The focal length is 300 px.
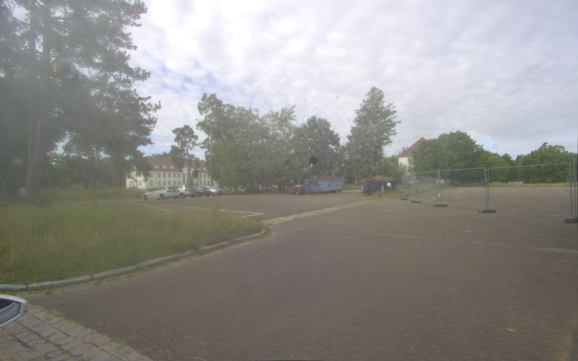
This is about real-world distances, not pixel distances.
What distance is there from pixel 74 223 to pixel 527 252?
10.9 meters

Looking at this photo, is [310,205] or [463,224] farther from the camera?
[310,205]

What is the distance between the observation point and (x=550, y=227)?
30.1 ft

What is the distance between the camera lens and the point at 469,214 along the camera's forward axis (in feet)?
43.7

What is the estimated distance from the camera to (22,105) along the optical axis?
22.1 m

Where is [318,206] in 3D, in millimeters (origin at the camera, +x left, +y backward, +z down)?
(-1875, -18692, 1259)

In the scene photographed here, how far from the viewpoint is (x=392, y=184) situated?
34.5 metres

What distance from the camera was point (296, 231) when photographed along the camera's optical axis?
9.42 m

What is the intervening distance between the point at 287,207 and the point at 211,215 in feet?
28.3

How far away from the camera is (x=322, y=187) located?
34.7 metres

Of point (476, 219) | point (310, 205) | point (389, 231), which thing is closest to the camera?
point (389, 231)

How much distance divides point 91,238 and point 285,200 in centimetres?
1675

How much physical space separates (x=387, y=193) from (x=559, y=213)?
17.9 m

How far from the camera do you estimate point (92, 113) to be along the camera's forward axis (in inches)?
931

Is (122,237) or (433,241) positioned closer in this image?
(122,237)

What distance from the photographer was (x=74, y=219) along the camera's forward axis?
793 centimetres

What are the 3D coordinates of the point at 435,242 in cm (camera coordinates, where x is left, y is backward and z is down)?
(-360, -728, 135)

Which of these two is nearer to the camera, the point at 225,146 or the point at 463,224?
the point at 463,224

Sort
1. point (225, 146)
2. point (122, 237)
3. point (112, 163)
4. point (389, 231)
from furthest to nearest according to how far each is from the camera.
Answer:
1. point (112, 163)
2. point (225, 146)
3. point (389, 231)
4. point (122, 237)

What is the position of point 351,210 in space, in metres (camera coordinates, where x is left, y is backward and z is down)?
(-3.37, -15.92, 1.27)

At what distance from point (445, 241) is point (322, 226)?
4.00 meters

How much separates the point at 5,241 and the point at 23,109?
71.9 ft

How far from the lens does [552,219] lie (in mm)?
11174
